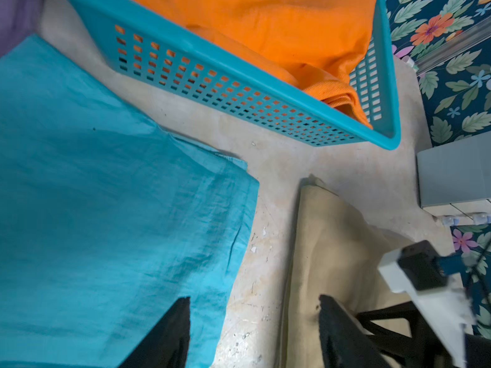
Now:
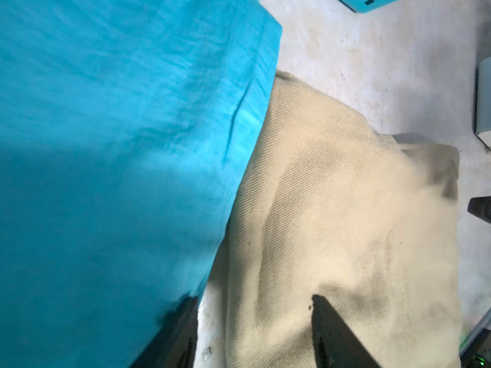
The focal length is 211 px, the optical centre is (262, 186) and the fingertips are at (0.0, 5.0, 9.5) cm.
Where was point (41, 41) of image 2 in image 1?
[142, 220]
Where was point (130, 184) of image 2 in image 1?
[180, 291]
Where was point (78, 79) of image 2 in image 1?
[157, 236]
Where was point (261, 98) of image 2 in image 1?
[246, 232]
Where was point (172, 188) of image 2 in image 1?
[200, 291]
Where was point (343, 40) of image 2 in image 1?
[303, 164]
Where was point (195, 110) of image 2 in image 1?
[212, 246]
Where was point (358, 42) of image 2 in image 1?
[314, 163]
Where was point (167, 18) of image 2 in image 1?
[199, 197]
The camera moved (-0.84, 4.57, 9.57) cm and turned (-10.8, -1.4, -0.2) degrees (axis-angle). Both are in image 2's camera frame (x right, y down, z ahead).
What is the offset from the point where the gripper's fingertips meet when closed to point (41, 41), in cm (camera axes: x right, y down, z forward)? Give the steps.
Match in image 1: (142, 220)
Lens distortion: small, but non-square pixels can throw off triangulation
Depth ≈ 7.9 cm
Right of the camera ≈ -8.3 cm
Down from the camera ≈ -5.1 cm
From the fingertips = (right, down, depth) - fingertips = (-8.3, -5.1, 7.9) - (0.0, 5.0, 9.5) = (-8.3, -10.1, -1.6) cm
Between the fingers? no
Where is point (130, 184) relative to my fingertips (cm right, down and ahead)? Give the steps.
Match in image 1: (180, 291)
Lens distortion: small
With the camera's turn undone = (180, 291) rotated by (10.8, 1.4, 0.2) degrees = (191, 244)
Disparity in x = 191 - 130 = 61 px
Pixels from centre = 191 - 262 = -71 px
Depth = (focal length * move right - pixels from centre * move ahead) / disparity = (211 * (-0.84) - (-71) * 9.57) / 61 = (-177.24 - (-679.47)) / 61 = 502.23 / 61 = 8.2 cm
Right of the camera = (x - centre x) * depth / focal length = (130 - 262) * 8.2 / 211 = -5.1 cm
Down from the camera = (y - centre y) * depth / focal length = (184 - 186) * 8.2 / 211 = -0.1 cm
From the fingertips = (right, down, depth) - fingertips = (-5.1, -0.1, 8.2) - (0.0, 5.0, 9.5) = (-5.1, -5.1, -1.3) cm
Between the fingers? no
